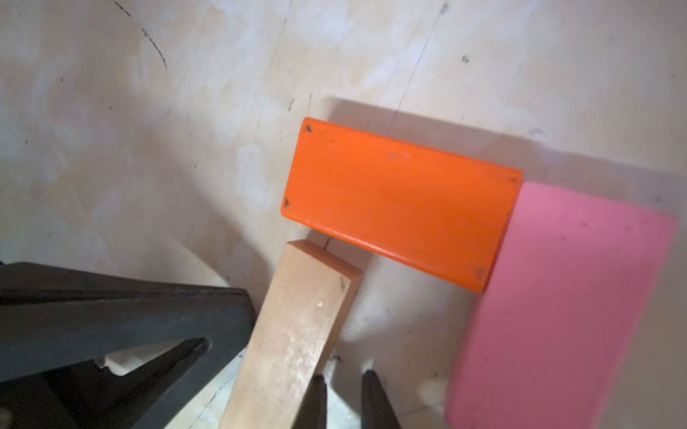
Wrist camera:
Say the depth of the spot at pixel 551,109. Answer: 0.079 m
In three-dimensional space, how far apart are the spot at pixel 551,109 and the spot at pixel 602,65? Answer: 0.014 m
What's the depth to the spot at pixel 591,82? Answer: 0.076 m
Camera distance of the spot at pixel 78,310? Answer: 0.076 m
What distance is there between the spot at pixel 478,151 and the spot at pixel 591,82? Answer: 0.029 m
